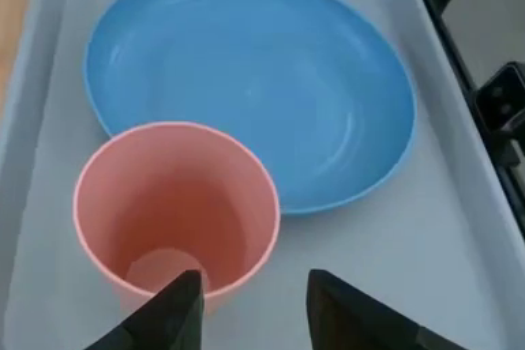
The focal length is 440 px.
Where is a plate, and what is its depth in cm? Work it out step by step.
Location: (247, 83)
Endpoints: (104, 13), (405, 148)
Apparent size = sqrt((405 - 104)**2 + (148 - 13)**2) = 330 px
Actual size ~ 25.4 cm
Distance from the camera = focal length * actual size / apparent size = 440 * 25.4 / 330 = 33.9 cm
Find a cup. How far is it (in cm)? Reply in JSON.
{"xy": [177, 213], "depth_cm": 25.0}
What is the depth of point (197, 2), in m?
0.396
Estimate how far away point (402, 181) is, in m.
0.349
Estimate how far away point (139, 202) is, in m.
0.231
